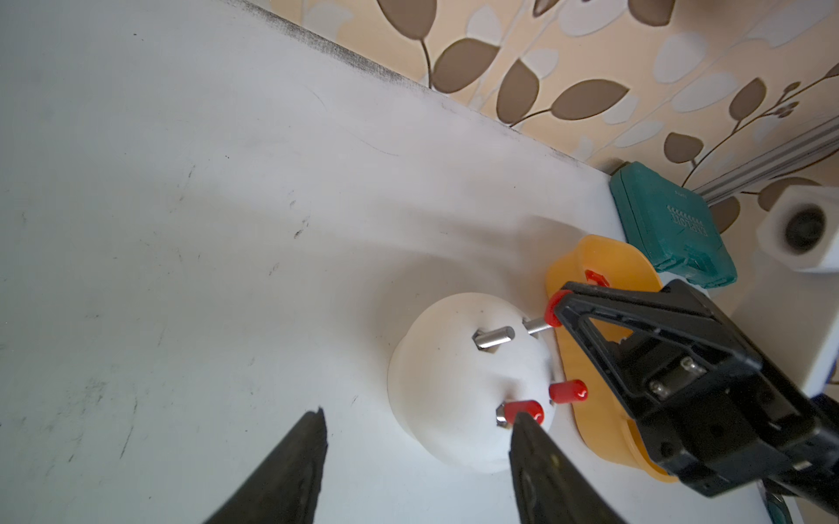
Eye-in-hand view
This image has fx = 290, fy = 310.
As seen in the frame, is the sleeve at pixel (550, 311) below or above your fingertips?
Above
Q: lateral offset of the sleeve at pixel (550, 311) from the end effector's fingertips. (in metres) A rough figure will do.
Right 0.09 m
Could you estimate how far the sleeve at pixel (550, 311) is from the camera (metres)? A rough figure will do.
0.19 m
